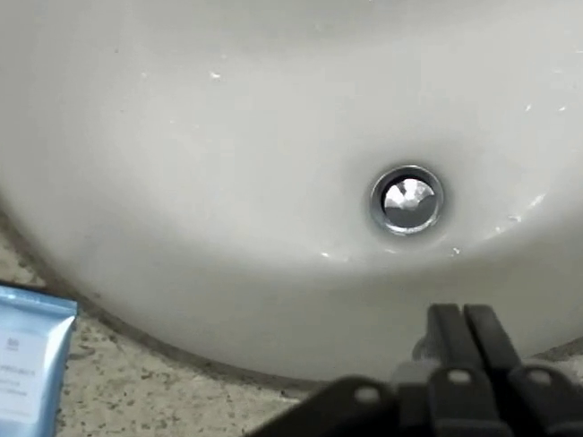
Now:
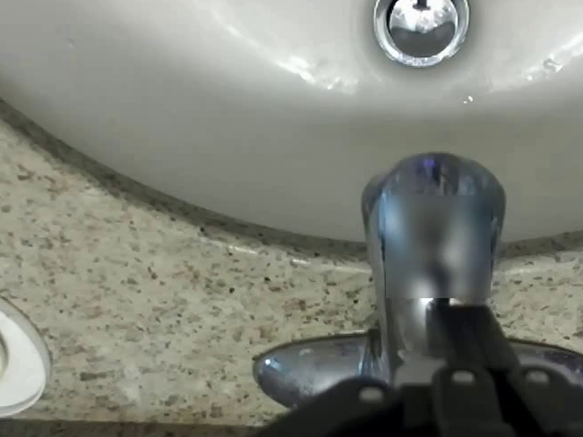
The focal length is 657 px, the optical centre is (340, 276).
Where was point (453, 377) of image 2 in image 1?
on the gripper
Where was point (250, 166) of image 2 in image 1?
[308, 337]
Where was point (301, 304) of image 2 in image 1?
hidden
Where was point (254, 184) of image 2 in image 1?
[314, 351]
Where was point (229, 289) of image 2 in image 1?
hidden
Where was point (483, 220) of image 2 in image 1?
hidden
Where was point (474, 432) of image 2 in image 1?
on the gripper
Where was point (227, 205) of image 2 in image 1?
[295, 370]
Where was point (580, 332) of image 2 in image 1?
hidden
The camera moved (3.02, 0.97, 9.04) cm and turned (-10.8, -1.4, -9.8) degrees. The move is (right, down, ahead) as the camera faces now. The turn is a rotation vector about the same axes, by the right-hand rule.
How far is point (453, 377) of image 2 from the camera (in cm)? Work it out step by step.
In image 1: it moves with the camera, so can't triangulate
Depth ≈ 12.8 cm
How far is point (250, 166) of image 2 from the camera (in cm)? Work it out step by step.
In image 1: (308, 337)
Lens distortion: small
Without the rotation = (308, 337) rotated by (10.8, 1.4, 9.8) degrees = (325, 208)
Disparity in x = 325 − 250 = 75 px
Pixels from centre = 325 − 340 = -15 px
Depth = (focal length × move right − pixels from centre × move ahead) ÷ disparity = (657 × 3.02 − (-15) × 9.04) ÷ 75 = (1984.14 − (-135.6)) ÷ 75 = 2119.74 ÷ 75 = 28.3 cm
